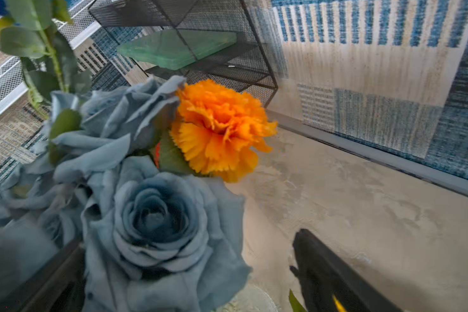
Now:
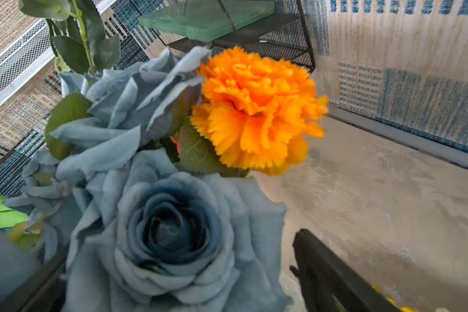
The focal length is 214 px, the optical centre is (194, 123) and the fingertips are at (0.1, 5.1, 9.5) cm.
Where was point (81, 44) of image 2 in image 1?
[56, 78]
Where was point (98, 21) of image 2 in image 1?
[72, 57]
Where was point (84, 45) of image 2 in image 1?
[58, 79]
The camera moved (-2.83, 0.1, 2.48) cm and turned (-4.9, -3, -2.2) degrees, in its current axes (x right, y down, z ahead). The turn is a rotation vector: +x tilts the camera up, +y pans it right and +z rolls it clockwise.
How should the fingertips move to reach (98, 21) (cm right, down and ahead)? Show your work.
Match in image 1: (72, 57)
Lens distortion: small
Without the rotation = (72, 57) rotated by (4.9, 3, 2.2) degrees = (86, 34)
Shift in y = 34 - 21 = 13 px
Pixels from centre = 34 - 123 = -89 px
Depth = (focal length * move down - pixels from centre * move ahead) / shift = (214 * 0.1 - (-89) * 2.48) / 13 = (21.4 - (-220.72)) / 13 = 242.12 / 13 = 18.6 cm
Right of the camera: about -8.3 cm
Down from the camera: about -8.3 cm
From the fingertips = (right, down, depth) - fingertips = (-8.3, -8.3, 18.6) - (0.1, 5.1, 9.5) = (-8.4, -13.4, 9.1) cm
Between the fingers? no
